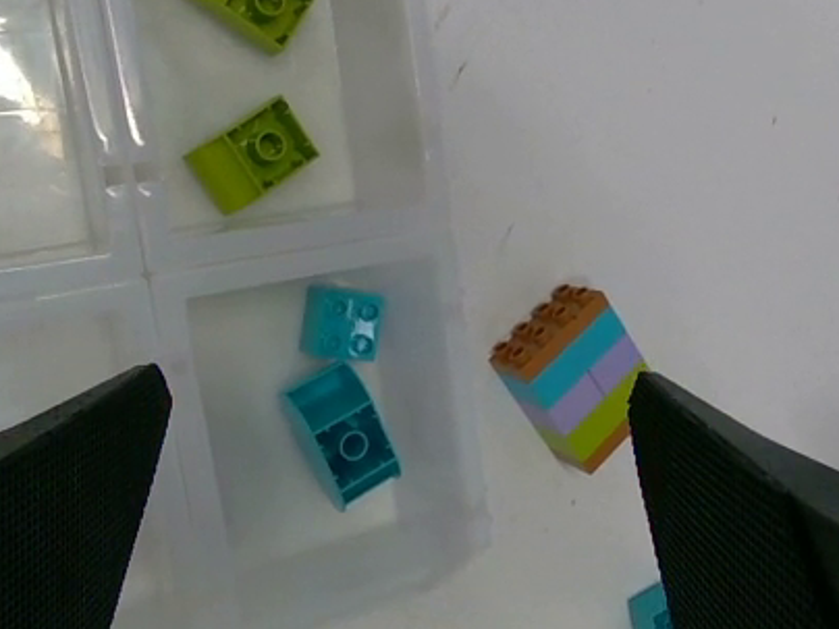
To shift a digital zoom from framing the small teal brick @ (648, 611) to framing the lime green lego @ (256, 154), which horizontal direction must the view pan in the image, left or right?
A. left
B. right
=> A
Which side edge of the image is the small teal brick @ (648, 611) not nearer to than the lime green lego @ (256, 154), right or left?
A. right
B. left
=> B
